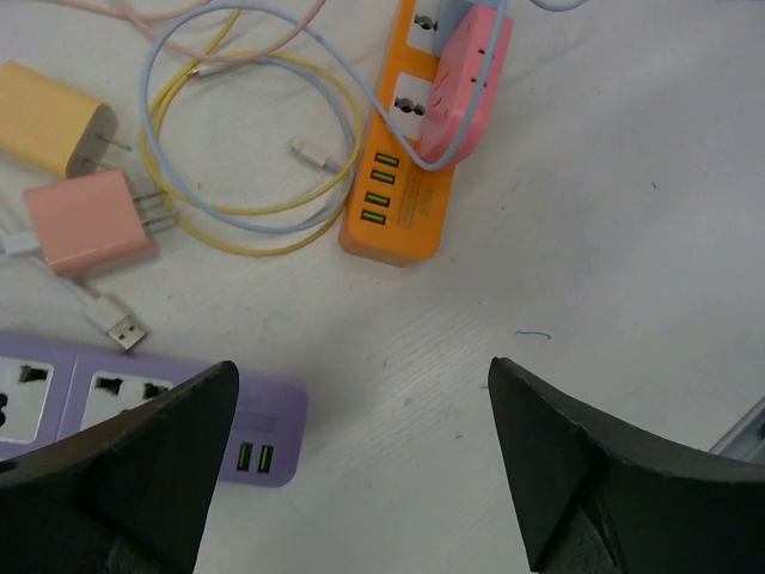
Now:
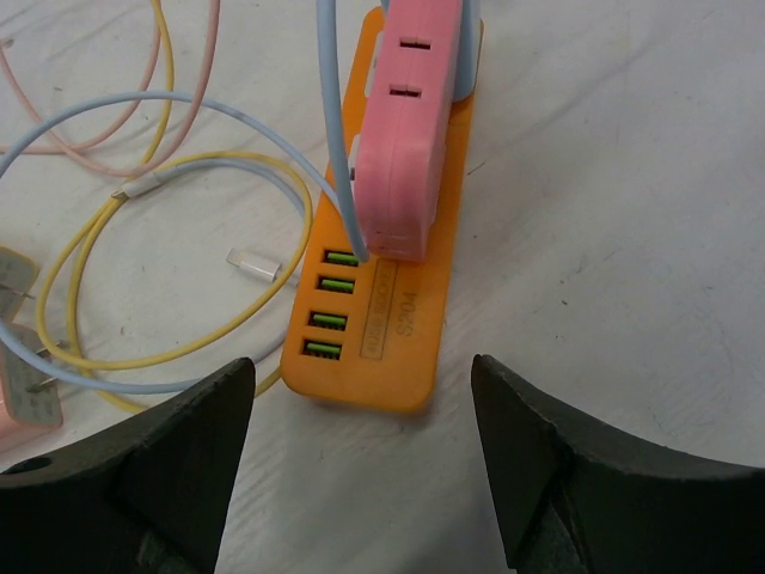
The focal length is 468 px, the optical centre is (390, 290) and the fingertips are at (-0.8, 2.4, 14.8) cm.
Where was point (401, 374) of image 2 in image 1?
[420, 238]
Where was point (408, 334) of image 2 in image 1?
[426, 214]
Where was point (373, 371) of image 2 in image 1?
[404, 234]
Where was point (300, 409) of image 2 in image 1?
[338, 255]
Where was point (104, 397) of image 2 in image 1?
[191, 233]
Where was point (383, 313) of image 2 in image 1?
[412, 199]
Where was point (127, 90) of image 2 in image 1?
out of view
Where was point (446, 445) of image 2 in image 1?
[429, 284]
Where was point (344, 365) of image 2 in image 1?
[387, 228]
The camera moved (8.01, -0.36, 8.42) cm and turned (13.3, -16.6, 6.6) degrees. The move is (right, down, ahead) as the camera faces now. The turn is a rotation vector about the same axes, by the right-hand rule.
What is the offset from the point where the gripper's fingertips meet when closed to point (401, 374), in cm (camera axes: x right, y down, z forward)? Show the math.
Same point in image 1: (420, 238)
Lens distortion: small
With the camera's turn undone = (420, 238) rotated by (-13.3, 16.6, -6.6) degrees = (563, 336)
Parallax in x = 563 - 401 = 162 px
Pixels from centre = 563 - 390 = 173 px
Depth = (focal length × move right - pixels from centre × move ahead) / parallax = (468 × 8.01 - 173 × 8.42) / 162 = (3748.68 - 1456.66) / 162 = 2292.02 / 162 = 14.1 cm
Right of the camera = (x - centre x) × depth / focal length = (401 - 390) × 14.1 / 468 = 0.3 cm
Down from the camera = (y - centre y) × depth / focal length = (374 - 290) × 14.1 / 468 = 2.5 cm
From the fingertips = (right, down, depth) - fingertips = (0.3, 2.5, 14.1) - (-0.8, 2.4, 14.8) = (1.1, 0.1, -0.7) cm
Between the fingers? yes
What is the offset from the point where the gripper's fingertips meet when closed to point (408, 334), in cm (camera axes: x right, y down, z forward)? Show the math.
Same point in image 1: (426, 214)
Lens distortion: small
With the camera's turn undone = (426, 214) rotated by (-13.3, 16.6, -6.6) degrees = (565, 311)
Parallax in x = 565 - 408 = 157 px
Pixels from centre = 565 - 390 = 175 px
Depth = (focal length × move right - pixels from centre × move ahead) / parallax = (468 × 8.01 - 175 × 8.42) / 157 = (3748.68 - 1473.5) / 157 = 2275.18 / 157 = 14.5 cm
Right of the camera = (x - centre x) × depth / focal length = (408 - 390) × 14.5 / 468 = 0.6 cm
Down from the camera = (y - centre y) × depth / focal length = (334 - 290) × 14.5 / 468 = 1.4 cm
From the fingertips = (right, down, depth) - fingertips = (0.6, 1.4, 14.5) - (-0.8, 2.4, 14.8) = (1.4, -1.0, -0.3) cm
Between the fingers? maybe
